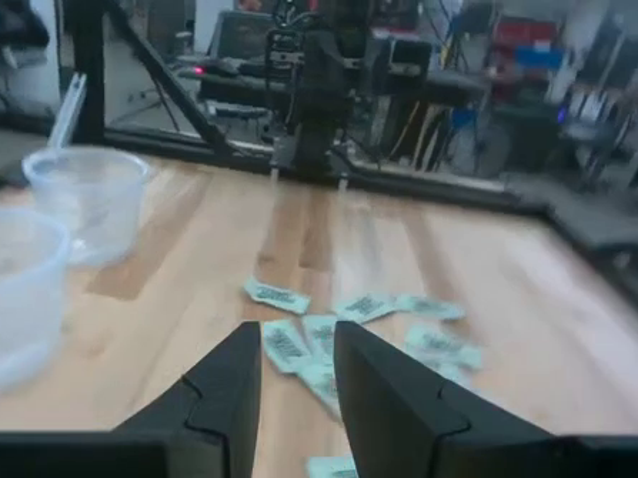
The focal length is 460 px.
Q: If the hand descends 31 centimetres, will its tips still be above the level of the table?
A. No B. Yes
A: A.
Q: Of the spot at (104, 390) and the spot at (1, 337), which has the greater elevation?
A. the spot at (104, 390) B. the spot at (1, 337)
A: B.
